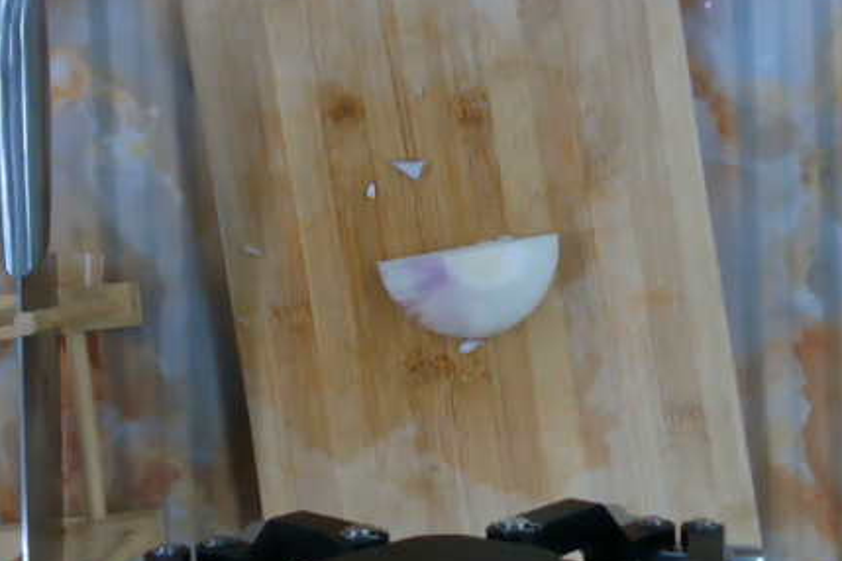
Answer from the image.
longest dimension the onion seen at [470, 289]
Options: 72 mm | 117 mm
Answer:
72 mm
depth of the knife seen at [16, 44]
Options: 694 mm | 345 mm | 1395 mm
Answer:
345 mm
How far back from the lens is the wooden cutting board seen at [487, 61]?
Options: 919 mm | 201 mm | 94 mm | 430 mm
Answer:
430 mm
